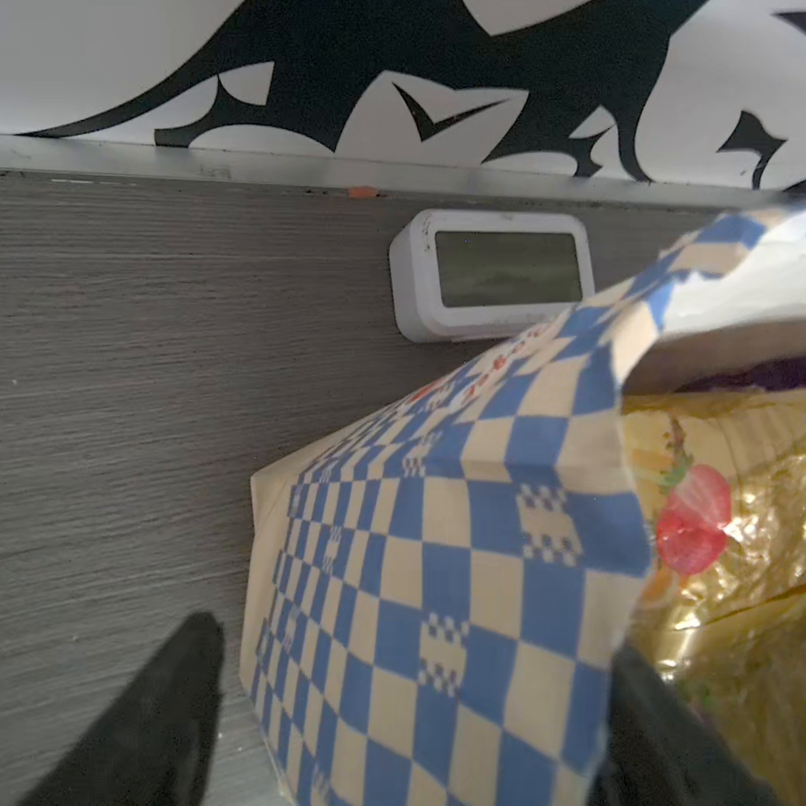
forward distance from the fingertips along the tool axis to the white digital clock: 27.0 centimeters
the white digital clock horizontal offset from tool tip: right by 6.9 centimeters
